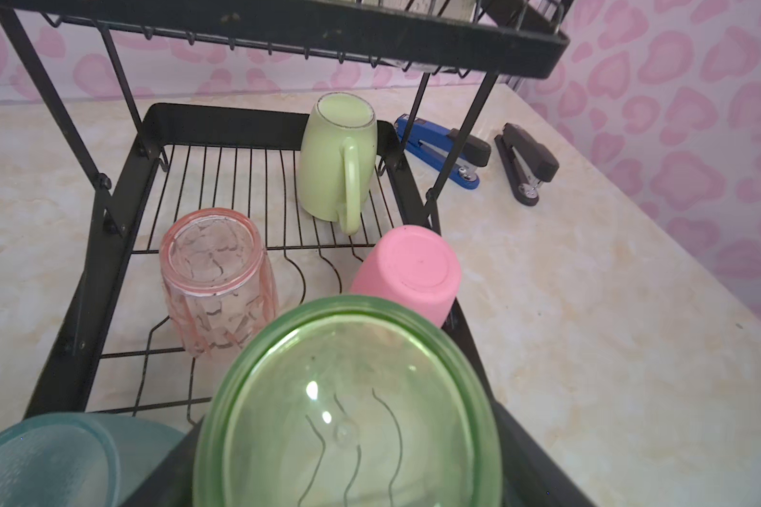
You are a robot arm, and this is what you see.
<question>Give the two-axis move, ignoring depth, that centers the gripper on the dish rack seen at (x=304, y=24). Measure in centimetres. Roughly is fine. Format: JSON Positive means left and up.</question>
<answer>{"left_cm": 2, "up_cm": 10}</answer>
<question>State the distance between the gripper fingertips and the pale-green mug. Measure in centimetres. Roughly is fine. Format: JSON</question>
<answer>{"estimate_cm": 24}</answer>
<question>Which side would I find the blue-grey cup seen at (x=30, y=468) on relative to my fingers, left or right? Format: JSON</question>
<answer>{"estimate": "left"}</answer>
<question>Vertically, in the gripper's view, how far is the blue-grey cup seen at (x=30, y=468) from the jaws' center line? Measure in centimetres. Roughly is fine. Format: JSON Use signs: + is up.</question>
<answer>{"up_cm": -3}</answer>
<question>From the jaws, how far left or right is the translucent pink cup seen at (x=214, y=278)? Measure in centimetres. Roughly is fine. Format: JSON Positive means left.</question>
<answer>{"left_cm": 8}</answer>
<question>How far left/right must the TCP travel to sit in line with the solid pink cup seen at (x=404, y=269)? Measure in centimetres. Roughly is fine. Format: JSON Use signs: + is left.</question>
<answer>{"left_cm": -3}</answer>
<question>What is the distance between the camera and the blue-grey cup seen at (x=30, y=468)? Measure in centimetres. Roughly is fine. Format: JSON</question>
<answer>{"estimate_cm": 12}</answer>
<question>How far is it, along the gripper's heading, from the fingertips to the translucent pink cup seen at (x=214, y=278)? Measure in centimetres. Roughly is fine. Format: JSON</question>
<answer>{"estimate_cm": 11}</answer>
